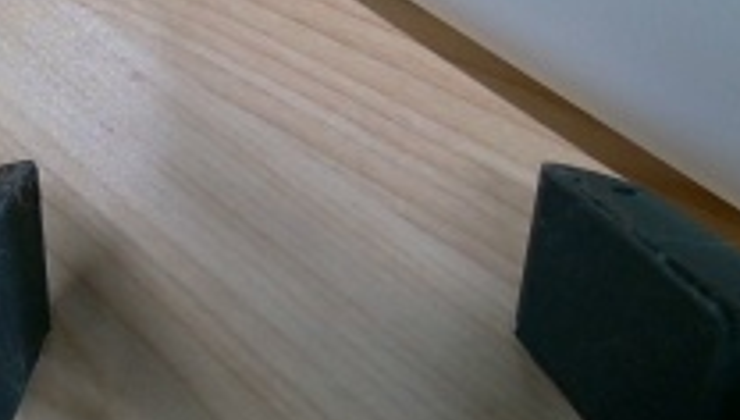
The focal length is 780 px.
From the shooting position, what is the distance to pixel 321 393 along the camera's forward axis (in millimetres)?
102

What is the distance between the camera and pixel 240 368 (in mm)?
101

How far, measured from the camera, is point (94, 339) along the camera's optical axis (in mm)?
99

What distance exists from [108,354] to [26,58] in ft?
0.171

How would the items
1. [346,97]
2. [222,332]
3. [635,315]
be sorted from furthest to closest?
[346,97] > [222,332] > [635,315]

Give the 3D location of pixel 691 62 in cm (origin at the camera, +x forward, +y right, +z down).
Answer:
(10.0, 3.7, -1.8)

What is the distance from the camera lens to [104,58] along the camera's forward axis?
0.120 m

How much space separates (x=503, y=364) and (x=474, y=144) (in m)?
0.034

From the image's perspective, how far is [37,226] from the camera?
8.7 cm

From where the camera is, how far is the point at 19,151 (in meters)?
0.110

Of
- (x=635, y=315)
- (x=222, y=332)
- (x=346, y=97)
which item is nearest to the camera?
(x=635, y=315)

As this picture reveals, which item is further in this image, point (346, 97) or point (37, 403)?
point (346, 97)

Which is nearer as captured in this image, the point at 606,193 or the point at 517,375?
the point at 606,193

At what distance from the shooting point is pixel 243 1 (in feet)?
0.426

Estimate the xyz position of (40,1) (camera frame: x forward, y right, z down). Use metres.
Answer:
(0.123, -0.056, -0.036)

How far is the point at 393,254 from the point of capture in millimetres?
113

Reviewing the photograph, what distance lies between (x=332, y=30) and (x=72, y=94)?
0.044 meters

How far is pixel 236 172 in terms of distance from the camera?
4.50 inches

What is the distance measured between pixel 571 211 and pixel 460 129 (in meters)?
0.041

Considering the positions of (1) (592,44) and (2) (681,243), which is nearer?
(2) (681,243)

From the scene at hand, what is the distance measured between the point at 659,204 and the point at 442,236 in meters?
0.036

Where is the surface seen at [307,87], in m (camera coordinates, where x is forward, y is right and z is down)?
(0.124, -0.010, -0.020)

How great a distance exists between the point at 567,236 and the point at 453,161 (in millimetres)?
36
